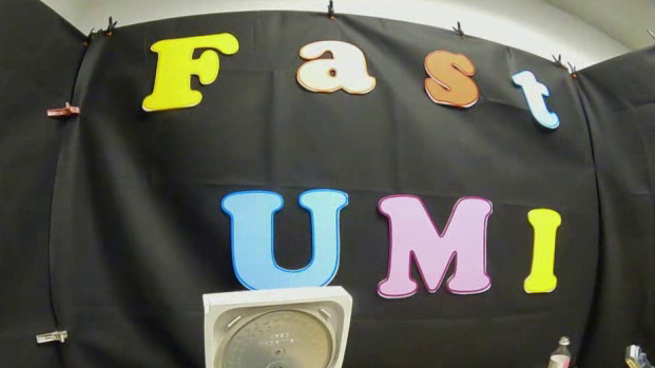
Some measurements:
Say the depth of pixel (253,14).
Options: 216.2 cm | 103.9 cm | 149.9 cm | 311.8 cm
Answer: 103.9 cm
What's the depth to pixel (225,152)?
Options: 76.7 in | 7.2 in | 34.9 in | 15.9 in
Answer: 34.9 in
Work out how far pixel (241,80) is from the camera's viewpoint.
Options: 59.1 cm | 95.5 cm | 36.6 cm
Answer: 95.5 cm
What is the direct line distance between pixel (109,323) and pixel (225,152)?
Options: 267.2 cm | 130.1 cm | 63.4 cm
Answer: 63.4 cm
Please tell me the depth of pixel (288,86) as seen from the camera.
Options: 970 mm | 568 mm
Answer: 970 mm
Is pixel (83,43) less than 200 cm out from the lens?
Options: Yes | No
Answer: Yes
